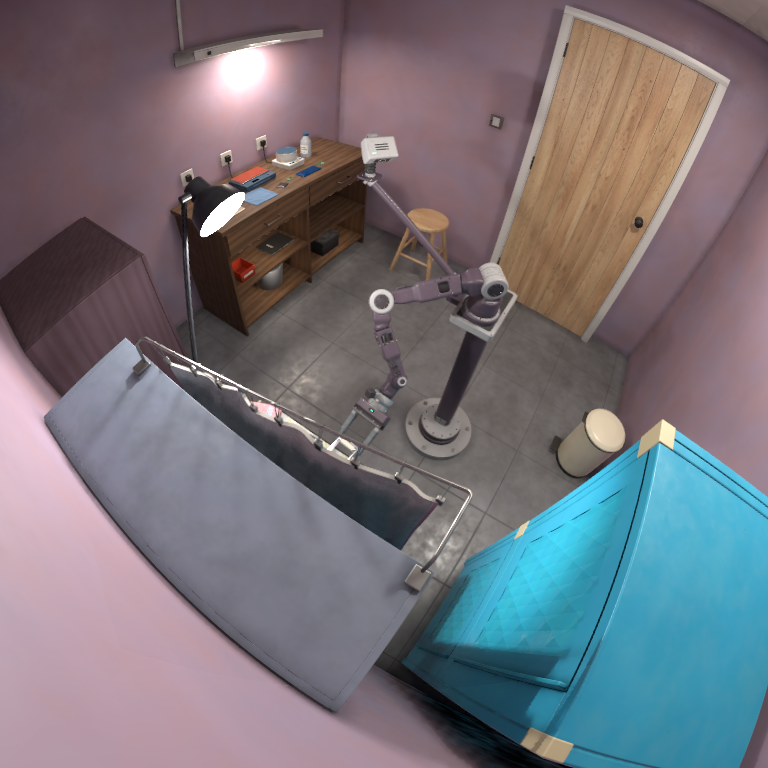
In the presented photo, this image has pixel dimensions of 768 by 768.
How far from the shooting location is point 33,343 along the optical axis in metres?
0.867

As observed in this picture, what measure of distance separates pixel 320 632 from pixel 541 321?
2678 mm

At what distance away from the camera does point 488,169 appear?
7.367 ft

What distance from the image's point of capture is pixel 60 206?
3.990ft

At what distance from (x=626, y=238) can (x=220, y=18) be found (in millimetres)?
2590

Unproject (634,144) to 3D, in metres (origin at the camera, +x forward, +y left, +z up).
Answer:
(1.511, -1.341, 1.282)

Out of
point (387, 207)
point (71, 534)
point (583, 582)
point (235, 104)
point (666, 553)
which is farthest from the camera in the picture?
point (387, 207)

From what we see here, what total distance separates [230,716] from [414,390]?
2065mm

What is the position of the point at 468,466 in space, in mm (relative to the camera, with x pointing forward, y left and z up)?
(1982, -442, -432)

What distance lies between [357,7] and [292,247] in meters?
1.797

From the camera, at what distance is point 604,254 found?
82.01 inches

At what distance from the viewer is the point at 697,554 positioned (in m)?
0.441

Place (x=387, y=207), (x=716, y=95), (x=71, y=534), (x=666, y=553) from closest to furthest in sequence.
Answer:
(x=71, y=534) → (x=666, y=553) → (x=716, y=95) → (x=387, y=207)

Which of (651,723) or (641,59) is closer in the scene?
(651,723)

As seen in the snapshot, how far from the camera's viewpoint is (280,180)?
2012 millimetres

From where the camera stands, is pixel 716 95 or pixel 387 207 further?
pixel 387 207

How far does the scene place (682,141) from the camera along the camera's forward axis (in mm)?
1324

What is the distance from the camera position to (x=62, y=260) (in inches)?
42.98

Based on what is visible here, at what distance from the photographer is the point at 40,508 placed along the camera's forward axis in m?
0.239

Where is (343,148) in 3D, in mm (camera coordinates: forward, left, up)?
(2344, 279, 1620)

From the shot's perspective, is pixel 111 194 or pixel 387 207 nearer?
pixel 111 194

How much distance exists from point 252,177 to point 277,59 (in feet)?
2.666

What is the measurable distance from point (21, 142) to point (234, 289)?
1396 millimetres
